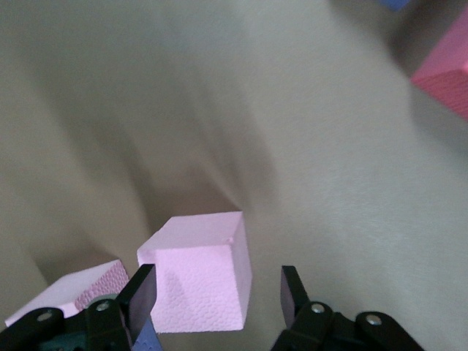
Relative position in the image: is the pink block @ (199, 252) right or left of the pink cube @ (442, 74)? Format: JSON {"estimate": "left"}
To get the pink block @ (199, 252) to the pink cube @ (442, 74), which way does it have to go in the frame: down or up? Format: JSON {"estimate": "up"}
